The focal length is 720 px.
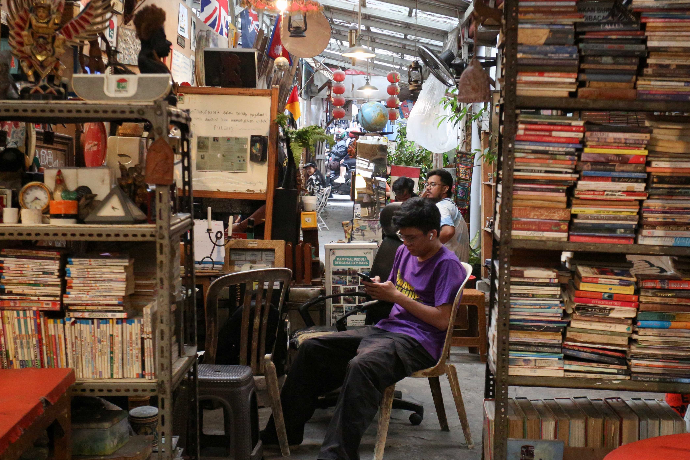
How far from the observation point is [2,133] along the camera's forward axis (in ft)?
9.74

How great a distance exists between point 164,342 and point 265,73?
4181 mm

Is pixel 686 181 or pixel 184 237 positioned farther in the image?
pixel 184 237

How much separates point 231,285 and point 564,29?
109 inches

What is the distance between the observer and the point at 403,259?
410cm

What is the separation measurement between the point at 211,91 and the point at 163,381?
2.89 m

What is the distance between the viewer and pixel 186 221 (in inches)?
111

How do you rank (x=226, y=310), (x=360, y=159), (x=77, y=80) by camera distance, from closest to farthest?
1. (x=77, y=80)
2. (x=226, y=310)
3. (x=360, y=159)

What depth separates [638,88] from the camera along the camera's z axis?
2.61 m

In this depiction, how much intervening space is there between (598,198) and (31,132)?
8.25ft

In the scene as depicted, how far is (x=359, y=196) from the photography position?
6786 mm

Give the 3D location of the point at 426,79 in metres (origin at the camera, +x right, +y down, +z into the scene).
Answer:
(1.10, -2.04, 9.69)

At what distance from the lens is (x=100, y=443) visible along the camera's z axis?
2.63 m

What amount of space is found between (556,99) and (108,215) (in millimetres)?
1647

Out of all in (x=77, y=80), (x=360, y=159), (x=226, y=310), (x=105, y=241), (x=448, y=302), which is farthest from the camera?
(x=360, y=159)

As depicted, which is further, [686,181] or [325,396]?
[325,396]

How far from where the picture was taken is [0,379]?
234 centimetres

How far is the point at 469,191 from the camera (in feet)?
28.3

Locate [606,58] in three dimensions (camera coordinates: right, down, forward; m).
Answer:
(0.96, -0.63, 2.59)

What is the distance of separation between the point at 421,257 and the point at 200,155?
1.93 metres

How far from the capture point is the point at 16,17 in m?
2.54

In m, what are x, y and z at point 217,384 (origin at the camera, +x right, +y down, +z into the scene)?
(-0.58, 0.70, 3.32)

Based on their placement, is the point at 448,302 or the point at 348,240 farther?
the point at 348,240
